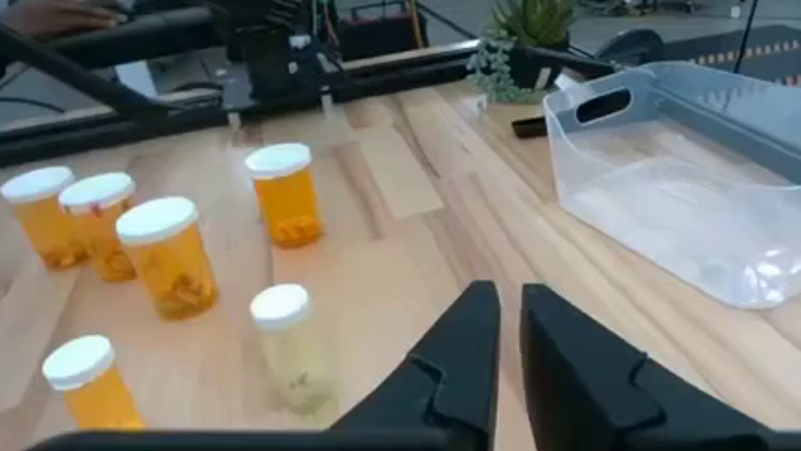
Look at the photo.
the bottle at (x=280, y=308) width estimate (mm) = 28
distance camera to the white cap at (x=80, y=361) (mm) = 258
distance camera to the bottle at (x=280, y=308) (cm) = 28
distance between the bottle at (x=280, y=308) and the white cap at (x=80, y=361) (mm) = 87
